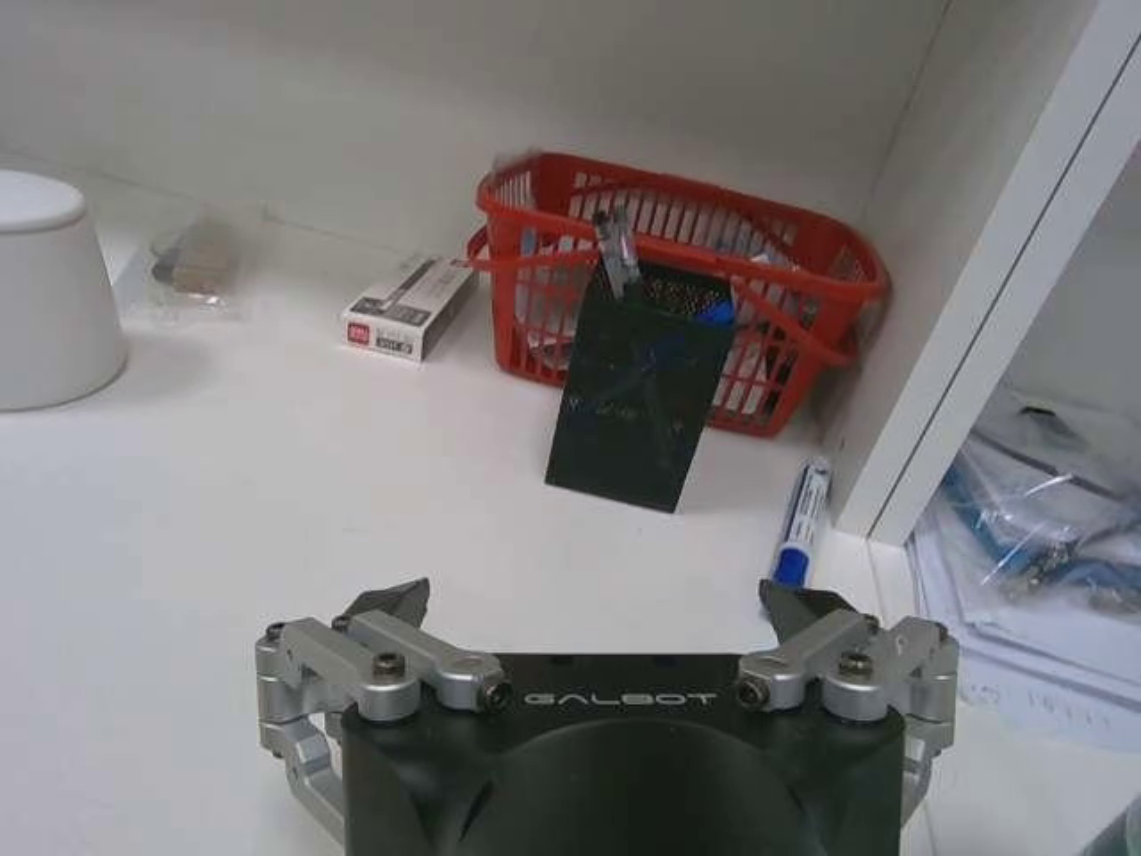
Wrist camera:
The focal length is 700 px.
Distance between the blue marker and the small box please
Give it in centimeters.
28.6 centimetres
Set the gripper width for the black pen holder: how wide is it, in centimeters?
7.0 centimetres
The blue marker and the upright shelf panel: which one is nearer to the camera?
the upright shelf panel
